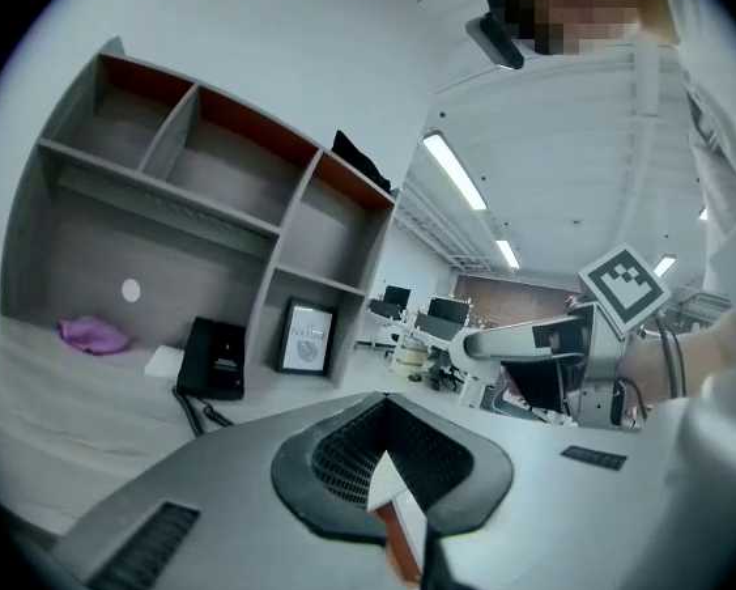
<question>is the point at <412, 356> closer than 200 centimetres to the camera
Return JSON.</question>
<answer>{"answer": false}</answer>
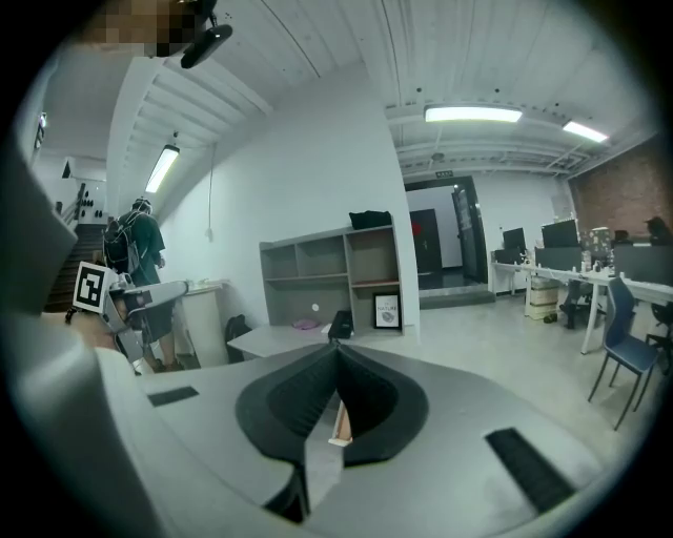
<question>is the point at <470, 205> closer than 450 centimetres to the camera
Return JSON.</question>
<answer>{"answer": true}</answer>
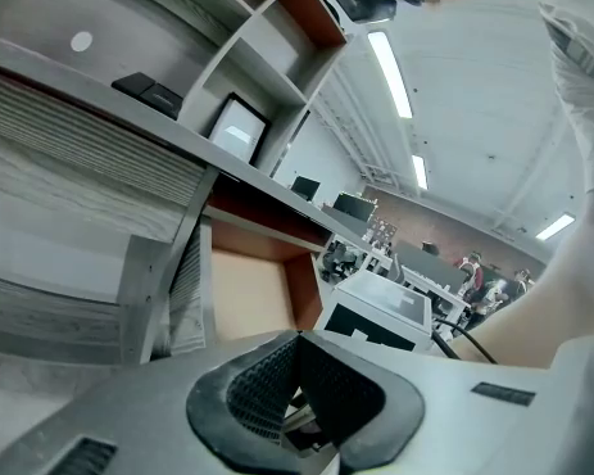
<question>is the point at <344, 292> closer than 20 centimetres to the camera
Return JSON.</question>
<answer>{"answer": true}</answer>
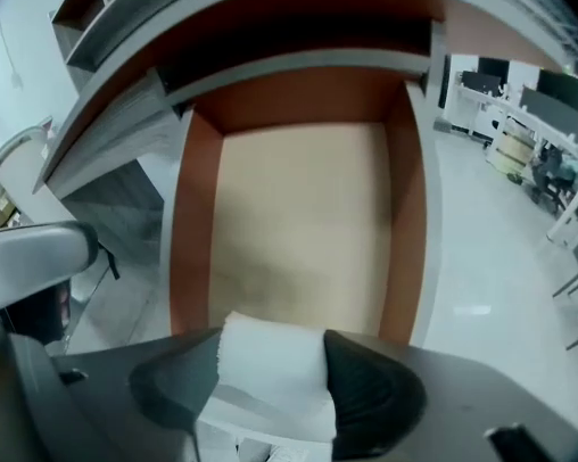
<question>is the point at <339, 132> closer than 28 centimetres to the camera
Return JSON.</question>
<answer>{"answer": true}</answer>
